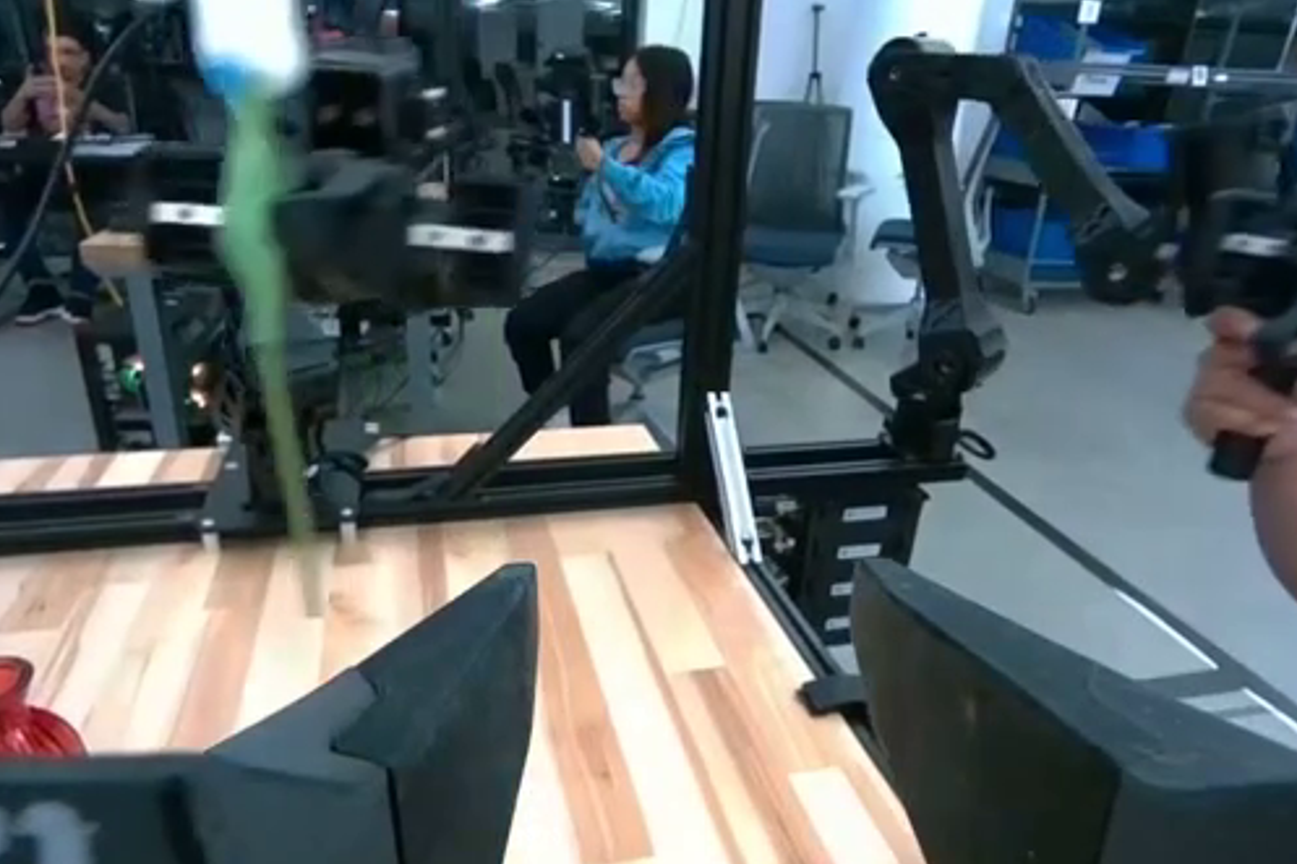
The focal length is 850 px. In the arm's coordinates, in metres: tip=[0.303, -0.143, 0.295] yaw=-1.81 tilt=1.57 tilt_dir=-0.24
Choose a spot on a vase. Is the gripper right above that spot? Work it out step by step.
Vase: pixel (3, 729)
Where the gripper would land: below the image
Error right in the image ≈ -0.275 m
Error up in the image ≈ 0.213 m
Image right, in the arm's axes = (cos(yaw), sin(yaw)) = (cos(-1.81), sin(-1.81)) = (-0.237, -0.972)
Image up, in the arm's axes = (-sin(yaw), cos(yaw)) = (0.972, -0.237)
Move = error right × image right + error up × image up = -0.275 × (-0.237, -0.972) + 0.213 × (0.972, -0.237) = (0.272, 0.217) m
New position = tip + move = (0.303, -0.143) + (0.272, 0.217) = (0.575, 0.074) m
Length of the move = √(0.272² + 0.217²) = 0.348 m
Lined up (within 0.02 m)? 0.348 ≥ 0.02, so no
